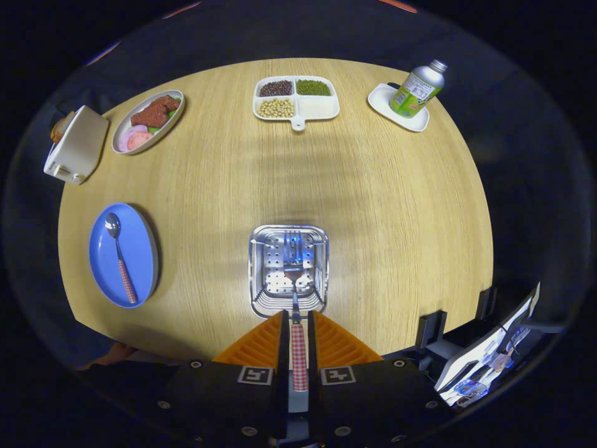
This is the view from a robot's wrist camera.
Relative to the camera, the blue plate at [142, 261] sits at a depth of 10 in.
The distance between the lens and the white divided tray at [326, 109] is 12 in.
The distance from the camera to the wooden bench at [382, 205] comes out to 11 in.
Looking through the camera, the small white plate at [384, 100] is about 12 in away.
The segment joining the wooden bench at [382, 205] and the blue plate at [142, 261] has a length of 16 in.
From the lens, the point at [204, 322] is about 10 in away.
A string stretched from the white divided tray at [326, 109] to the small white plate at [384, 100] would measure 5 in.
Between the point at [164, 205] and the point at [294, 142], the distance is 10 in.
